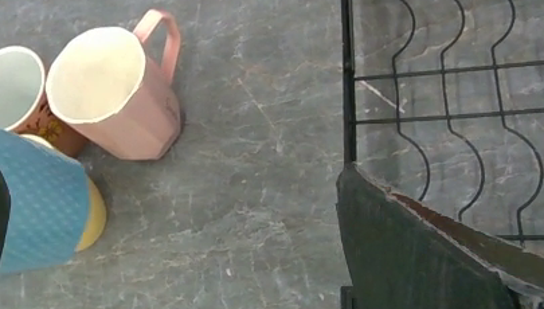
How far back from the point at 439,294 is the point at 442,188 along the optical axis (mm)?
334
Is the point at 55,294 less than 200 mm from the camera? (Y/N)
N
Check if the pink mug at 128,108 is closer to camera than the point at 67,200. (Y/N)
N
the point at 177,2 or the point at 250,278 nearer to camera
point at 250,278
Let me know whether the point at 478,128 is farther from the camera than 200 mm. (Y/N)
Y
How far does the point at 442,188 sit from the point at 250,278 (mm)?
154
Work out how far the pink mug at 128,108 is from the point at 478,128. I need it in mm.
251
